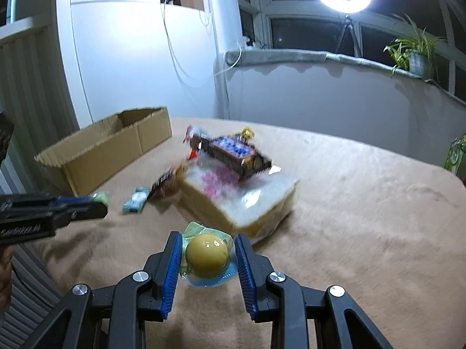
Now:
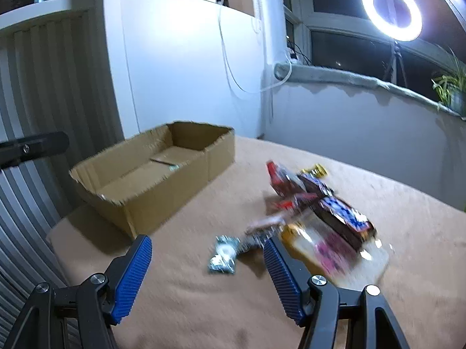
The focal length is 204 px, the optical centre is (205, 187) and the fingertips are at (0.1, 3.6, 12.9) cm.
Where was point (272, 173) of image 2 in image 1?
[187, 133]
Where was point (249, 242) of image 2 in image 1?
[154, 185]
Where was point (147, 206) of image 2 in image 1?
[85, 171]
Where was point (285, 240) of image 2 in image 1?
[179, 178]
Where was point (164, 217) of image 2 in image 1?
[101, 181]
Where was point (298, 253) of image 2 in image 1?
[188, 186]
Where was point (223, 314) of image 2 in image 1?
[124, 241]
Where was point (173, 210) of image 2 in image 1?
[109, 175]
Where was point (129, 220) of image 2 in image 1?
[70, 181]
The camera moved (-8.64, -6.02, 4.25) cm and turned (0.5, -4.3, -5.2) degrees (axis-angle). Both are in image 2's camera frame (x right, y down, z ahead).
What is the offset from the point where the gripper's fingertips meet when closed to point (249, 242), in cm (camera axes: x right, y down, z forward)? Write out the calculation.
In image 1: (154, 185)
Lens distortion: small
Without the rotation = (154, 185) rotated by (-0.5, 4.3, 5.2) degrees = (170, 183)
Shift in x = 170 - 249 = -79 px
Pixels from centre = 170 - 205 = -35 px
Depth = (focal length * move right - pixels from centre * move ahead) / shift = (204 * (-8.64) - (-35) * 4.25) / (-79) = (-1762.56 - (-148.75)) / (-79) = -1613.81 / (-79) = 20.4 cm
Right of the camera: about 4.6 cm
Down from the camera: about 5.7 cm
Offset = (right, down, depth) - fingertips = (4.6, 5.7, 20.4) - (0.1, 3.6, 12.9) = (4.5, 2.1, 7.5) cm
Is that point where the fingertips would close? no
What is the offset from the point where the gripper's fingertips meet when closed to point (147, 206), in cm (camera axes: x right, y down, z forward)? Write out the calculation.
In image 1: (85, 171)
Lens distortion: too large to triangulate
Depth by eye: about 22.0 cm
Right of the camera: about -6.5 cm
Down from the camera: about 2.1 cm
Offset = (right, down, depth) - fingertips = (-6.5, 2.1, 22.0) - (0.1, 3.6, 12.9) = (-6.6, -1.5, 9.1) cm
Is that point where the fingertips would close? no
